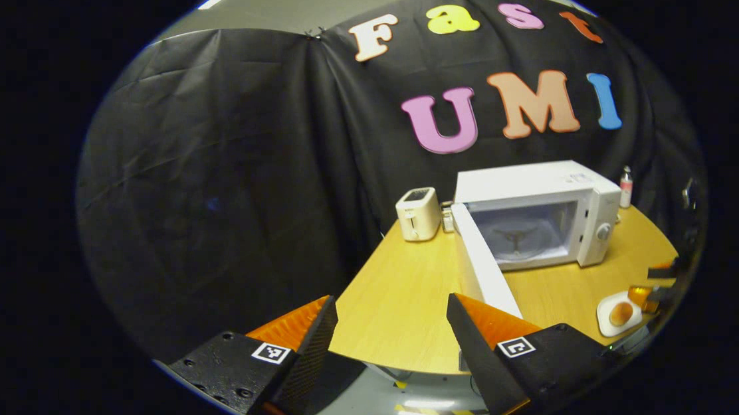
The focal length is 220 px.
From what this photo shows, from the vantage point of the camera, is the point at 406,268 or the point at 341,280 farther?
the point at 341,280

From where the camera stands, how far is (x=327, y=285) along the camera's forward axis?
0.78 metres

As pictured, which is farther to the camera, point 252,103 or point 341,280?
point 341,280

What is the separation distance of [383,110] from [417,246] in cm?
63.7

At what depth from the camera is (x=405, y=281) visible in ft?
1.85

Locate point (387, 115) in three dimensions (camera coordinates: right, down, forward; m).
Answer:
(0.069, -0.438, 0.815)

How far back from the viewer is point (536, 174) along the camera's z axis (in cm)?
42.1

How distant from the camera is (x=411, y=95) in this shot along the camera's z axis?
0.74m

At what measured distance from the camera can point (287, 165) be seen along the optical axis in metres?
0.69

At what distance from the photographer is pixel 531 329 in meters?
0.07

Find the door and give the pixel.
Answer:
[484, 269]

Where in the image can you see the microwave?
(541, 209)

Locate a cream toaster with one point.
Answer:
(418, 213)

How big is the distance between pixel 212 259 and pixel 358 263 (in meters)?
0.65

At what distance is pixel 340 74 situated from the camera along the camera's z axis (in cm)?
79.6

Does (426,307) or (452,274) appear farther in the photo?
(452,274)

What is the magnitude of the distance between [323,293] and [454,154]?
0.81 m

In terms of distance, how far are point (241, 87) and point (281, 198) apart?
48.4 centimetres

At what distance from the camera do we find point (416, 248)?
70.1 centimetres

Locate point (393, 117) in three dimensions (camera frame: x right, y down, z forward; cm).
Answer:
(9.4, -42.5, 81.0)
